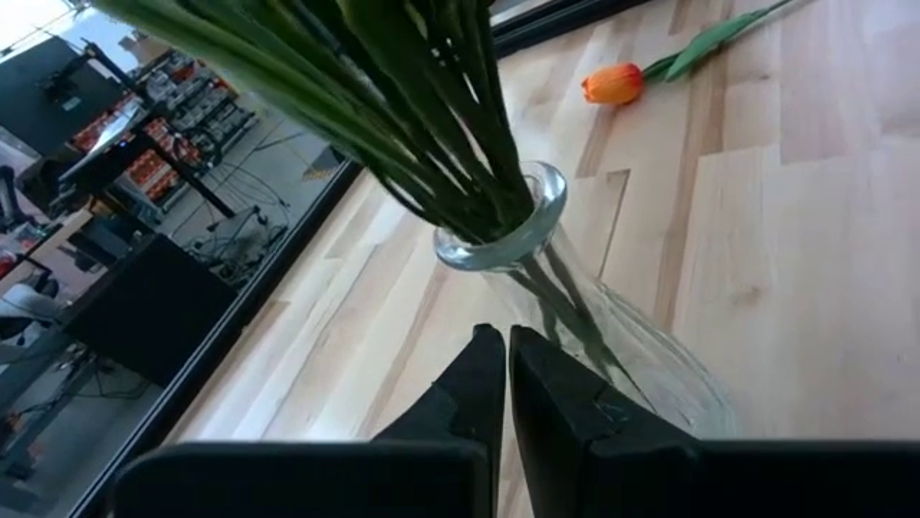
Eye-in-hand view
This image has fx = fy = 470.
**If a photographer sorted just the vase and the orange bud into near and far layers, would the orange bud go in the foreground or the background?
1: the foreground 2: the background**
2

**Someone directly in front of the camera, looking back at it, wants to face the orange bud. Should they turn left or right?
1: left 2: right**
1

**Would the camera flash's light be stronger by the time it reached the orange bud than at the vase?
1: no 2: yes**
1

**Would the orange bud survive a crop that discards the right half of the image?
1: yes 2: no**
2

